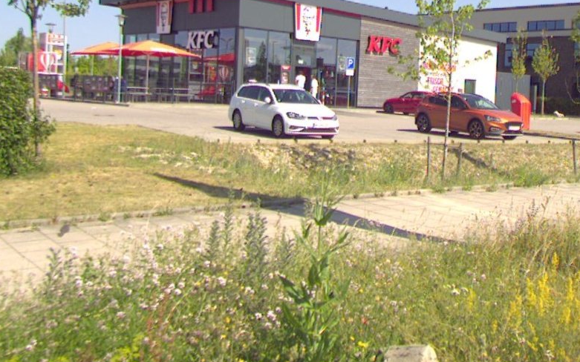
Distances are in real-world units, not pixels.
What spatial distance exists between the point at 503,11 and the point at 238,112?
53305mm

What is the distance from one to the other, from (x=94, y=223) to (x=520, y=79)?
42947 mm

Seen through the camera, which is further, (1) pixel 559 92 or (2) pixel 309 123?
(1) pixel 559 92

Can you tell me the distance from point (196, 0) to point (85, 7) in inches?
1268

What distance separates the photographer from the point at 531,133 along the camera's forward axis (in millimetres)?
28234

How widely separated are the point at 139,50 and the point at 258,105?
20451 mm

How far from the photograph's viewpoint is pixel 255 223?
762cm

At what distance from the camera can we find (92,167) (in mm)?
11325

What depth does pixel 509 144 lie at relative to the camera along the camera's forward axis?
22.4 meters

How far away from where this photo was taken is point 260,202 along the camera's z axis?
8.63 m

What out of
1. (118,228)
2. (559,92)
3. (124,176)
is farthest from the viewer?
(559,92)

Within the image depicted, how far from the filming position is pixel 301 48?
41541 mm

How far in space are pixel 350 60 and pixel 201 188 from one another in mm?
33615

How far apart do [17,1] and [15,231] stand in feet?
16.4

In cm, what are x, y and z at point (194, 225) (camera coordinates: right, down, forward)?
(-92, 41, 745)

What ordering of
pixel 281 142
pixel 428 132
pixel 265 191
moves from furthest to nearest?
pixel 428 132
pixel 281 142
pixel 265 191

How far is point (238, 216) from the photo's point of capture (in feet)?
26.0

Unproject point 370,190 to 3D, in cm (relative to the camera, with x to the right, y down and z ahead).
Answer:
(108, 12, 984)

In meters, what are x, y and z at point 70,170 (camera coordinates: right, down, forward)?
(-3.12, -0.17, 10.91)

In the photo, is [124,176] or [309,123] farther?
[309,123]

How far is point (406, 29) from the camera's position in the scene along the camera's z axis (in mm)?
46659

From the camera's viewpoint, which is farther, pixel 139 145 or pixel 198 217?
pixel 139 145

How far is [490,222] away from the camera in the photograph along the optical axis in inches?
311
